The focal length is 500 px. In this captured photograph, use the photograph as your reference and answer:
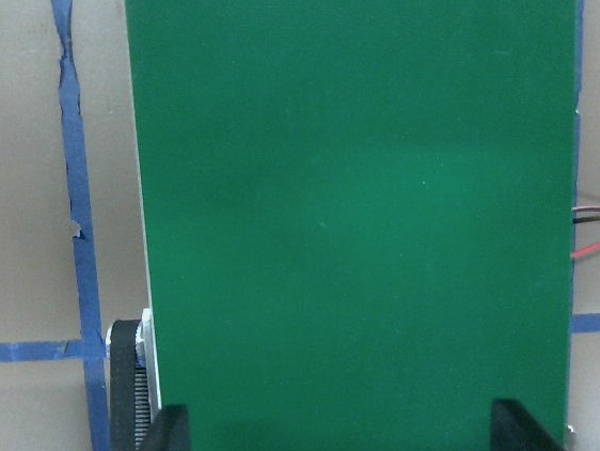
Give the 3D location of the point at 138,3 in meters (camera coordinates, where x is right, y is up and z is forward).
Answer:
(-0.052, 0.071, 0.160)

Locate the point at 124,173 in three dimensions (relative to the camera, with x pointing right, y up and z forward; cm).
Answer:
(-8.4, 2.5, 23.9)

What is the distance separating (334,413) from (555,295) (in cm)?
8.9

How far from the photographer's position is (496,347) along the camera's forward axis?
176mm

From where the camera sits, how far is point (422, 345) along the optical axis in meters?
0.175

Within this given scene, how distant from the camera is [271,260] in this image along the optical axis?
170 mm

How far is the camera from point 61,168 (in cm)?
23.7

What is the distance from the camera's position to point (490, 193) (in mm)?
169

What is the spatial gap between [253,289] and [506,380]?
0.097 meters

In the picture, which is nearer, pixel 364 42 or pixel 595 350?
pixel 364 42

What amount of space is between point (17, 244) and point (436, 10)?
21.3 centimetres

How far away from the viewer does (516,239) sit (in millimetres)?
171

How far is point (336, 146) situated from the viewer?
0.166m

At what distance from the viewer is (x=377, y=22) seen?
162 millimetres

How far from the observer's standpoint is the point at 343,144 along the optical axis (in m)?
0.166

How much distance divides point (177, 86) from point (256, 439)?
12.6 cm

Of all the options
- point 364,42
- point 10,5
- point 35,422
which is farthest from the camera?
point 35,422

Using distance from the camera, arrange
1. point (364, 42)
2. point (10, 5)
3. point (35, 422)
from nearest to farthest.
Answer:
point (364, 42) < point (10, 5) < point (35, 422)

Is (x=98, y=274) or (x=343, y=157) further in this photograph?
(x=98, y=274)

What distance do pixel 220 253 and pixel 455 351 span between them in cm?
9.0

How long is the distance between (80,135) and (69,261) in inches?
2.40

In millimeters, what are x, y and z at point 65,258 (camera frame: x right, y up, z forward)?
(-114, -16, 241)

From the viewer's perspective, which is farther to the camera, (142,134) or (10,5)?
(10,5)
